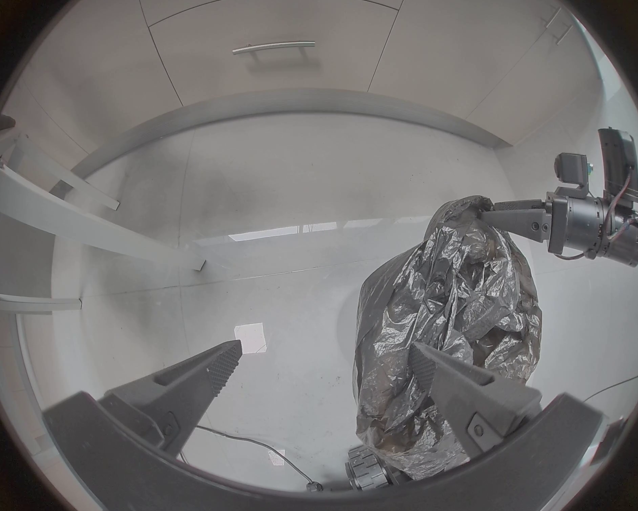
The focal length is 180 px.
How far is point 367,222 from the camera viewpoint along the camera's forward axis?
0.381 m

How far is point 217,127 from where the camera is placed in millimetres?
390

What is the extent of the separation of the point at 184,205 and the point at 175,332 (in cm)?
28.5

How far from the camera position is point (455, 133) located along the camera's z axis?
52.3 cm

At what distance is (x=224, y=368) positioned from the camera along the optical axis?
7.2 centimetres

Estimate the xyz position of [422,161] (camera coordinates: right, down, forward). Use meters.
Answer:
(0.316, -0.291, 0.449)

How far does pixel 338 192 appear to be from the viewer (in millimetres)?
387

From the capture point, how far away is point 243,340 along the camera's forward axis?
305 mm

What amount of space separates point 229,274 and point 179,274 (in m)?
0.120

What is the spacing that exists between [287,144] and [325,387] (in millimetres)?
569

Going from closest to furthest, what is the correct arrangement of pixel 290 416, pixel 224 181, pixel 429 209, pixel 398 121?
pixel 290 416 < pixel 224 181 < pixel 429 209 < pixel 398 121

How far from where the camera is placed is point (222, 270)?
32.5 cm

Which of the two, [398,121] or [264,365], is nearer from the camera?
[264,365]

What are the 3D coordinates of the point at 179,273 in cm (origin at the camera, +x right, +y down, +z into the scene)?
(-29.6, 3.7, 31.2)

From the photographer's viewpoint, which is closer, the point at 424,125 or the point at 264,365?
the point at 264,365

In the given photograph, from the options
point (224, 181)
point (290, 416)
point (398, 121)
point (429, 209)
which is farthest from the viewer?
point (398, 121)

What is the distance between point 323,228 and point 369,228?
0.106m

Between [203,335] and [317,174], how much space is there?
0.432 m

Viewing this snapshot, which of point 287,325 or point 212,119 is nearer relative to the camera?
point 287,325

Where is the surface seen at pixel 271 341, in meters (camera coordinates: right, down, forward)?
(-0.092, 0.166, 0.310)

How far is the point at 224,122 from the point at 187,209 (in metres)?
0.289

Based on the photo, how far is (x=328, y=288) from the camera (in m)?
0.343

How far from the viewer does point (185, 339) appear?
0.940 ft
